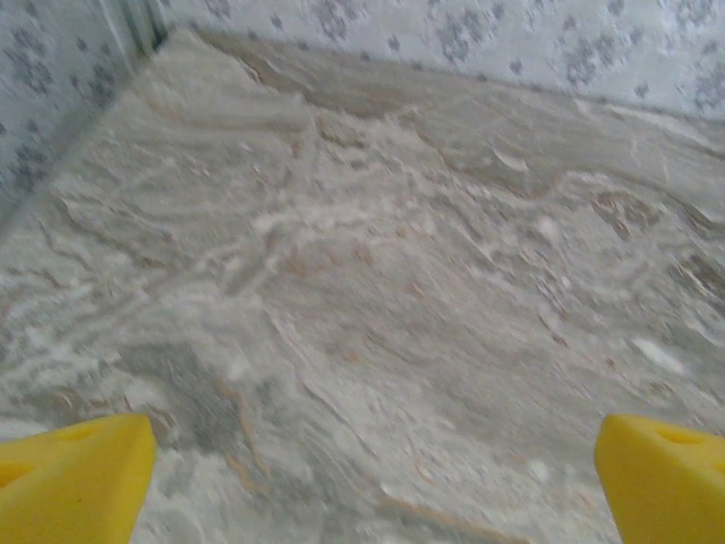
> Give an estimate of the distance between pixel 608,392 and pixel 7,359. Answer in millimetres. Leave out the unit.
354
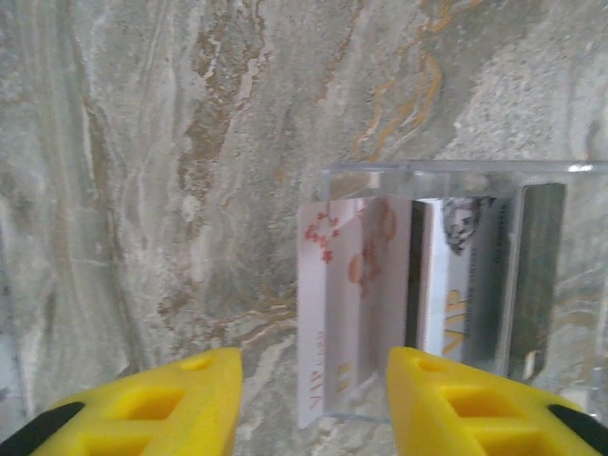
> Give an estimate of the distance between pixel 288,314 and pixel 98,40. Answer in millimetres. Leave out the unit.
215
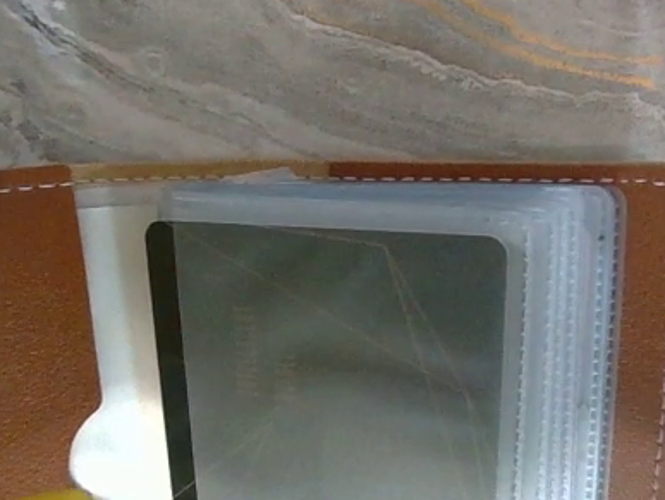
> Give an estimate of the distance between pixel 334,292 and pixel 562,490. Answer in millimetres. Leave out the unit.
47
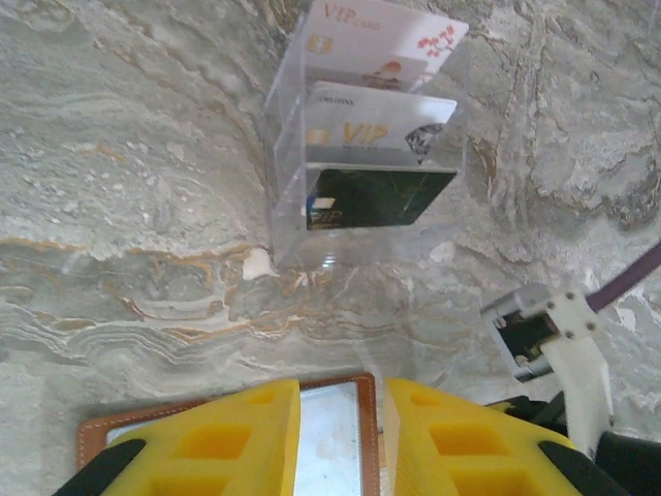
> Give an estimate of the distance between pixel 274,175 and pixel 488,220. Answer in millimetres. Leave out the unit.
172
